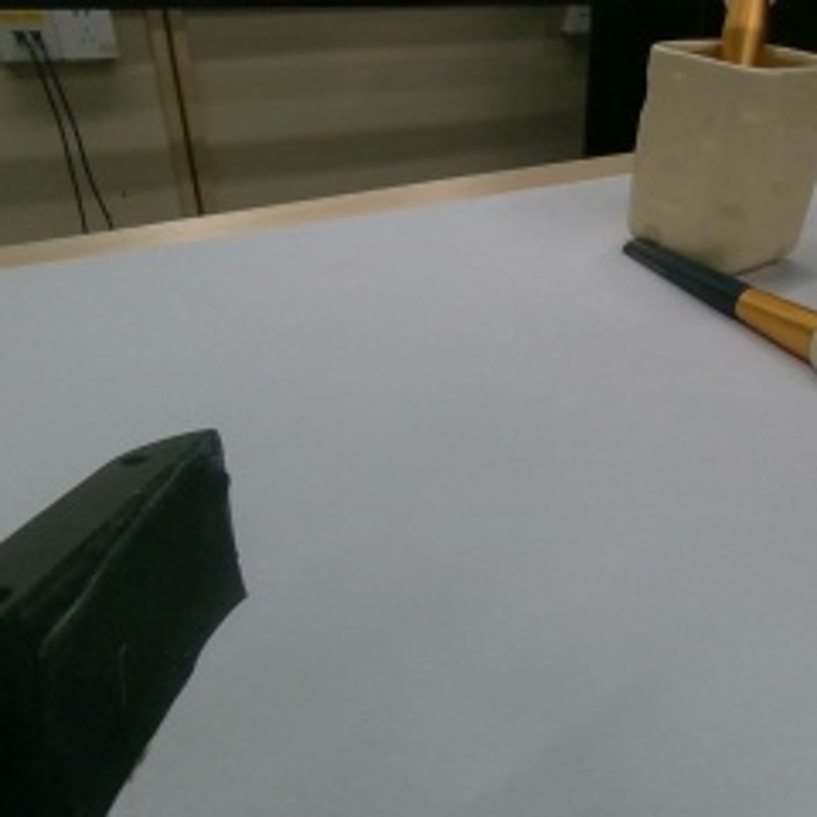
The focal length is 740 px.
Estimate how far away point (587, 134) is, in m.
1.430
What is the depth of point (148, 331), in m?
0.326
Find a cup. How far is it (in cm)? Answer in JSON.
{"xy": [737, 120], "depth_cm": 35.4}
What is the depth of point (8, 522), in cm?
22.6
